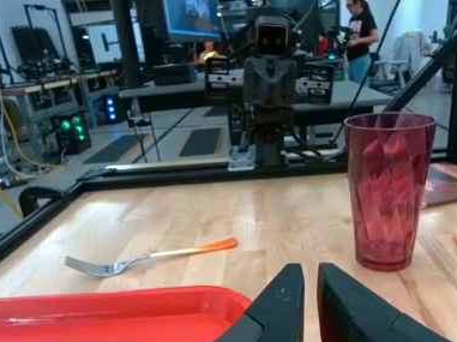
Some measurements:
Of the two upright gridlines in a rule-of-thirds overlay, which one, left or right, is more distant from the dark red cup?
left
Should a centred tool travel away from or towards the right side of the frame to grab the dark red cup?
towards
